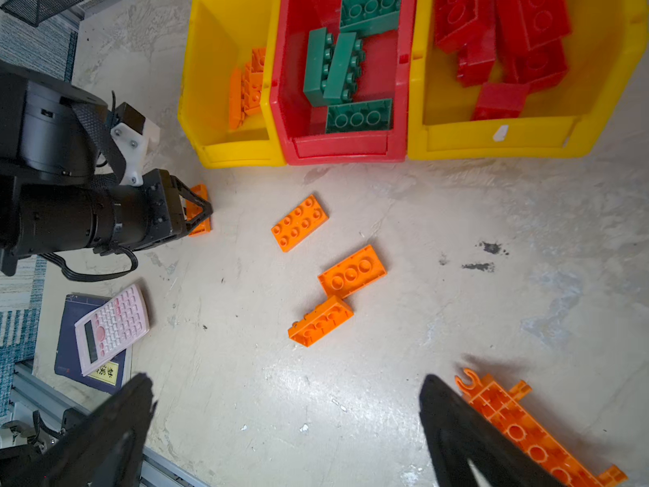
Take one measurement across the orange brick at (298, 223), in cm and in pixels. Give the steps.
Physical size ≈ 6.3 cm
Edge pixels: (277, 241), (320, 206)
Size in pixels = √((320 - 277)² + (241 - 206)²) = 55 px
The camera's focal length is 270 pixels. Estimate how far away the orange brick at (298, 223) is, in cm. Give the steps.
Distance from the camera = focal length · physical size / size in pixels = 270 · 6.3 / 55 = 30.9 cm
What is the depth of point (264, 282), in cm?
33.5
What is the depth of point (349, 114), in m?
0.29
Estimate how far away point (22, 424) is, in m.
0.54
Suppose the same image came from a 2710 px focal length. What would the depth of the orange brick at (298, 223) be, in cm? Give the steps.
Distance from the camera = focal length · physical size / size in pixels = 2710 · 6.3 / 55 = 310.4 cm
